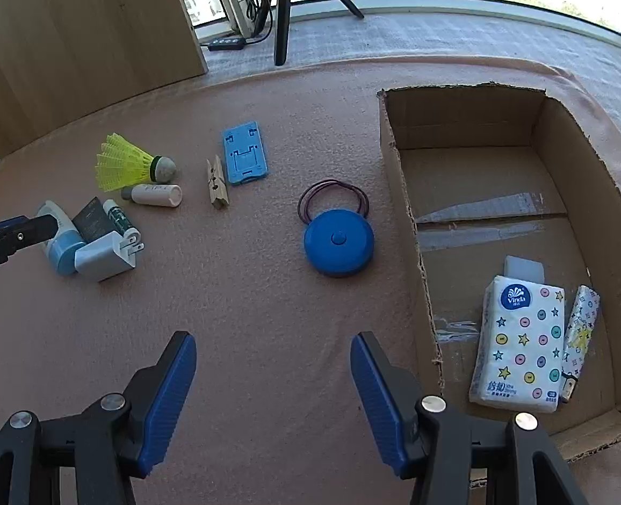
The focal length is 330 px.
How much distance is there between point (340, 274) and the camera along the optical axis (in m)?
0.226

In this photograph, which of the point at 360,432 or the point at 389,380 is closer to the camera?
the point at 389,380

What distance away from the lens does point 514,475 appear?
5.2cm

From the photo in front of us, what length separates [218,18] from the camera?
471mm

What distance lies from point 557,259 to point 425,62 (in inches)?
11.15

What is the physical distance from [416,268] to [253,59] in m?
0.399

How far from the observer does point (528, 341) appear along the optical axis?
153mm

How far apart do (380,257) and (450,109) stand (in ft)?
0.451

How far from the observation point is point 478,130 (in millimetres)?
252

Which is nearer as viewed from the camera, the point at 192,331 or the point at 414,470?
the point at 414,470

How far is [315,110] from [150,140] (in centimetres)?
20.2

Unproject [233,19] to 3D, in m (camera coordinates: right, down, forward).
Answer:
(-0.115, -0.391, 0.443)

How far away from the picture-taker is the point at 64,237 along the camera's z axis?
264mm

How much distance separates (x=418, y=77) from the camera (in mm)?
333

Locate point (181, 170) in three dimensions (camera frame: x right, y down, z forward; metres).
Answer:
(-0.130, -0.085, 0.315)

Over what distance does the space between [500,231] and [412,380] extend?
0.185 metres

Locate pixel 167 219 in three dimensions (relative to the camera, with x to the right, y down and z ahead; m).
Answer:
(-0.131, -0.031, 0.285)

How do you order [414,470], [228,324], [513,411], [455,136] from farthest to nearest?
[455,136] > [228,324] > [513,411] > [414,470]

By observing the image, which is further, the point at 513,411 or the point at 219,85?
the point at 219,85

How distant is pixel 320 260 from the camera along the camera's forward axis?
0.227 m

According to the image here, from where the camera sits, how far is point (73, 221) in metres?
0.310

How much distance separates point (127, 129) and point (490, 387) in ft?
1.577

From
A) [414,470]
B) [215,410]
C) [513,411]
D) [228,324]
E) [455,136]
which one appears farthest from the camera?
[455,136]
